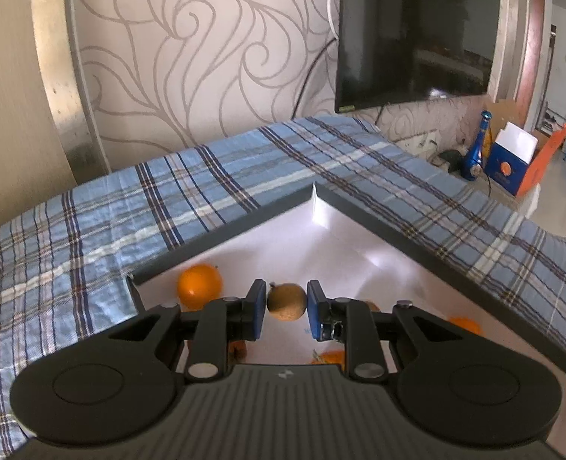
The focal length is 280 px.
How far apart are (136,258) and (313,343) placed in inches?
7.04

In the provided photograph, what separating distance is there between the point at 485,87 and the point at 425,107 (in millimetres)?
426

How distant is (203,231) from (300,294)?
166mm

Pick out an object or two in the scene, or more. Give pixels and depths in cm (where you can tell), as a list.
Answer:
- white tray (344, 261): 22.8 cm
- blue plaid cloth (99, 230): 26.6 cm
- small brown fruit (286, 306)

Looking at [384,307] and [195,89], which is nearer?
[384,307]

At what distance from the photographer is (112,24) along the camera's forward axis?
29.1 cm

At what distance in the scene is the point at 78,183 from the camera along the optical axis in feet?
1.186

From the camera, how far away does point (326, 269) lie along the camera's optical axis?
0.730ft

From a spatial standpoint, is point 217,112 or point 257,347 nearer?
point 257,347

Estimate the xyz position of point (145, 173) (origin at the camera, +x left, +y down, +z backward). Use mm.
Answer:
(177, -71, -325)

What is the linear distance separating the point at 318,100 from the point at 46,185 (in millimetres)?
591

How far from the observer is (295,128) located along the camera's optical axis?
0.419m

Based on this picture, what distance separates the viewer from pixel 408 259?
195 mm

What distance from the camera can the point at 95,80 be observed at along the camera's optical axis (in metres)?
0.334

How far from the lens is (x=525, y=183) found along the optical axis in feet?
3.037

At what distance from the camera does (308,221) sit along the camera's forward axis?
25.0cm

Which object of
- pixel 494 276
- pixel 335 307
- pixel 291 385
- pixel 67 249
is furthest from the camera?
pixel 67 249

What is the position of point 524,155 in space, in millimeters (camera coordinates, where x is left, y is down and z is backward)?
(-1056, -316, -854)
